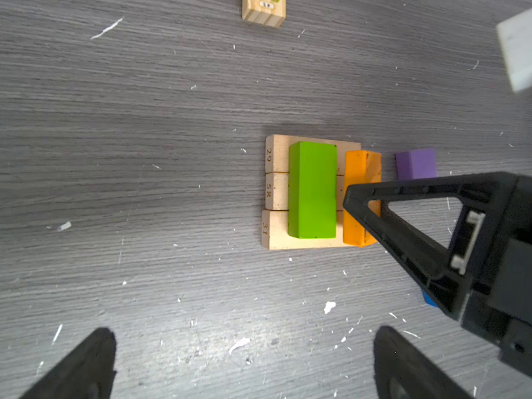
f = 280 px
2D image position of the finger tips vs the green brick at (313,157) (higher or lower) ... lower
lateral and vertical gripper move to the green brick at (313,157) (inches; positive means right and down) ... 2.1, -0.7
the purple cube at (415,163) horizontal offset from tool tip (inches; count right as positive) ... 5.9
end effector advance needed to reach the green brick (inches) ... 4.5
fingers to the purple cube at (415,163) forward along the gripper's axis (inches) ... 6.1
